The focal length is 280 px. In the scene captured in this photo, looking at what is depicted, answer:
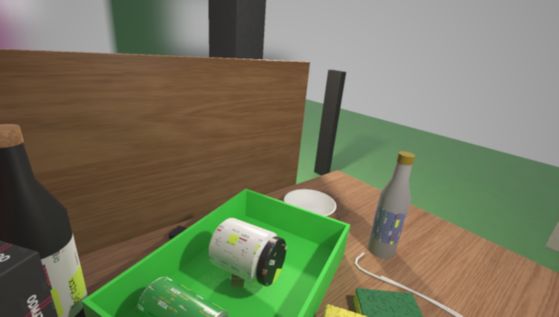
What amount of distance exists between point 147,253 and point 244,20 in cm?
251.2

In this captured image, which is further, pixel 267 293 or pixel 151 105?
pixel 151 105

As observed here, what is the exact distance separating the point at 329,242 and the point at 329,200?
0.18 m

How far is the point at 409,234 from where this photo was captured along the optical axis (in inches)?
27.23

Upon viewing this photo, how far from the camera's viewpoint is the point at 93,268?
51.3 centimetres

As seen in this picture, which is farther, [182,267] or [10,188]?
[182,267]

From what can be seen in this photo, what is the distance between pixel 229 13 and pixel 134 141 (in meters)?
2.29

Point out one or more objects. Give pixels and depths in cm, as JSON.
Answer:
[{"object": "jar", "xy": [248, 251], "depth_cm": 44.2}, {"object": "bottle", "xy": [391, 209], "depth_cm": 55.7}, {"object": "bowl", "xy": [312, 201], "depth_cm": 78.6}]

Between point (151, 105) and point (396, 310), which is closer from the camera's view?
point (396, 310)

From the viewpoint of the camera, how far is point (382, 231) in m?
0.58

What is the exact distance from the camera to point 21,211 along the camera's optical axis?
310 mm

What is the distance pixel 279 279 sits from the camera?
1.706 ft

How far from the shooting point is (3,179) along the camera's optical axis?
302 mm

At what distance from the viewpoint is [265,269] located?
0.43 metres

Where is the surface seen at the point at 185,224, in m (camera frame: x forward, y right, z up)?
(0.637, -0.215, -0.150)

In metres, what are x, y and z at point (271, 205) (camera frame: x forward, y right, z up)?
(0.653, -0.018, -0.110)

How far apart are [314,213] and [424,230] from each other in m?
0.32

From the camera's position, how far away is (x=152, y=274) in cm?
46.2
